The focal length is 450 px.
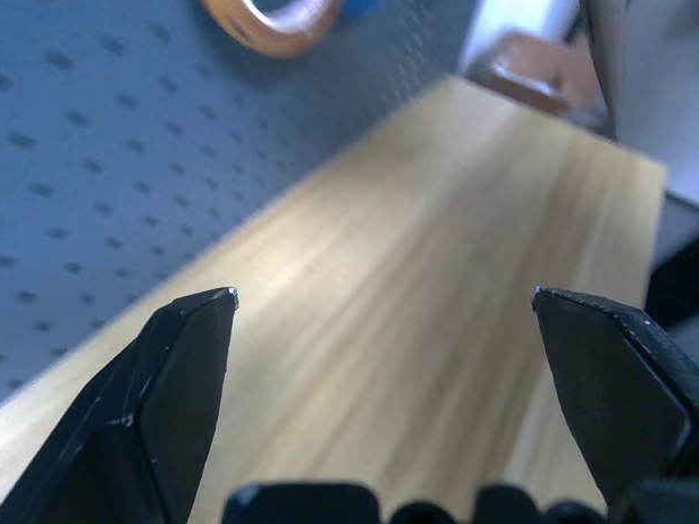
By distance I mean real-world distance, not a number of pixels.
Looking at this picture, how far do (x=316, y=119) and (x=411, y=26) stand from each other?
15.9 cm

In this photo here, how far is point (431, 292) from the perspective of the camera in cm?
33.0

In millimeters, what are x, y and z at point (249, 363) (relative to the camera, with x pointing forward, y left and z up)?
(264, 59, -60)

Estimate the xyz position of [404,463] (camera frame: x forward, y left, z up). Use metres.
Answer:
(0.242, -0.030, -0.110)

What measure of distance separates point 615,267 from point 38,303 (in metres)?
0.418

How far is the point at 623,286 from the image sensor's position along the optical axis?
370 mm

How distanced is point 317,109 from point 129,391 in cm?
31.8

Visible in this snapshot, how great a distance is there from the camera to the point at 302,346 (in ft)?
0.915

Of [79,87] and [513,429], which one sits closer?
[79,87]

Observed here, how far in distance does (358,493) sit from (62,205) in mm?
204

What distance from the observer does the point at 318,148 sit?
38.3 cm

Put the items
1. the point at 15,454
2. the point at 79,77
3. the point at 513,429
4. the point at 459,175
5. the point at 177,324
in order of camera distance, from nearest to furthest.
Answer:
the point at 177,324 → the point at 79,77 → the point at 15,454 → the point at 513,429 → the point at 459,175

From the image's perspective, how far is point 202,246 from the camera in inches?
11.98

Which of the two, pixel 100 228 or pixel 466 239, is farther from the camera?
pixel 466 239

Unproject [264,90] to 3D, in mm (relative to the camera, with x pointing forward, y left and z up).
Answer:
(280, 53, 108)

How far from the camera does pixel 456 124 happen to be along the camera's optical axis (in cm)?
51.4

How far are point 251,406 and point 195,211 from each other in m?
0.123

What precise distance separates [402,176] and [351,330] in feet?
0.605

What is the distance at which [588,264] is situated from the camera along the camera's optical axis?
15.02 inches

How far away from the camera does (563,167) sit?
1.607 feet

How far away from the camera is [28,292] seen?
20.5cm

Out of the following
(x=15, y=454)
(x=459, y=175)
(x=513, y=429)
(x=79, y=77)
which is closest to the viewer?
(x=79, y=77)

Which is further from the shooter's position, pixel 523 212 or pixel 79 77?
pixel 523 212
